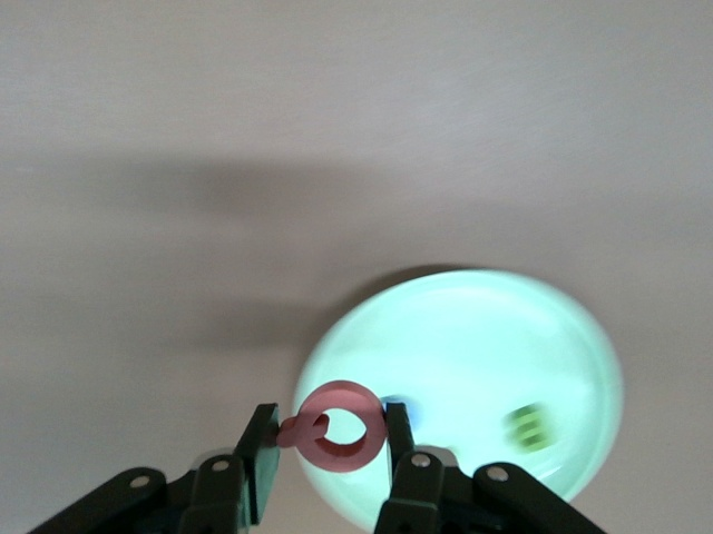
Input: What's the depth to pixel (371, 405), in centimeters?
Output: 14.7 centimeters
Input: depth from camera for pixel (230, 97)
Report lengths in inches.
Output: 9.5 inches
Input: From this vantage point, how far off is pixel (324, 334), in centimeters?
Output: 28.0 centimeters
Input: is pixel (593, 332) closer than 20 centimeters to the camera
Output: no
